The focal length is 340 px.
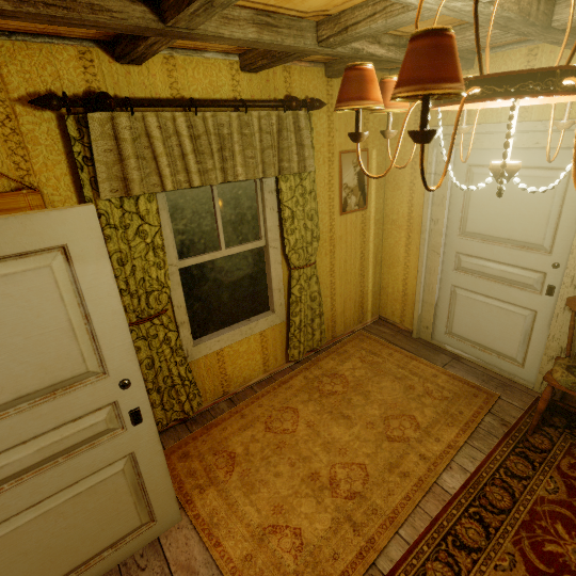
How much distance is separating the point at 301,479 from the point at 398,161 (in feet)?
10.4

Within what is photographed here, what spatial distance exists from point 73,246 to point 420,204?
320 centimetres

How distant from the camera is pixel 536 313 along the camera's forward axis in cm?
302

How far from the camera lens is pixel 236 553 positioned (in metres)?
2.17

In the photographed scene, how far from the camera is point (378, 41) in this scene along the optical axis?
6.87ft

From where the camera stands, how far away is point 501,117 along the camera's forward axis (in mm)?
2708

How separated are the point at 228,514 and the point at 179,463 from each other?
0.62 meters

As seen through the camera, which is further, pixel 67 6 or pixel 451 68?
pixel 67 6

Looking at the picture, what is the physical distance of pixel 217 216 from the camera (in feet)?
9.24

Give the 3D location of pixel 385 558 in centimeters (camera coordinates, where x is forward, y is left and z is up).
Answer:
(208, -59, -161)

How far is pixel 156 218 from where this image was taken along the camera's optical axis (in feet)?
7.84

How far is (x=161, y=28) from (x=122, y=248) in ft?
4.38

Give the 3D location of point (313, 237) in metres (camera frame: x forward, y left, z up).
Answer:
(3.27, -0.25, 0.50)

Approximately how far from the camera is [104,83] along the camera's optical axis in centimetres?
207

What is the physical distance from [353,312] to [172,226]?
7.96 ft

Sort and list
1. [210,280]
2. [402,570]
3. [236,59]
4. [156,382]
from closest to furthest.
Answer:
1. [402,570]
2. [236,59]
3. [156,382]
4. [210,280]

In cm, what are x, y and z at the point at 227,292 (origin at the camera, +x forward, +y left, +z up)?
(315, 55, -4)

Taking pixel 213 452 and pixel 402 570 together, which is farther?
pixel 213 452

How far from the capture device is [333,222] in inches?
140

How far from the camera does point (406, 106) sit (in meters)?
1.24

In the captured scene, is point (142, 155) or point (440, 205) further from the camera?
point (440, 205)

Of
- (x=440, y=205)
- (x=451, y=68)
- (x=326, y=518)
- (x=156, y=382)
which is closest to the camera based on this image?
(x=451, y=68)

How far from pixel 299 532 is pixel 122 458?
1.20m
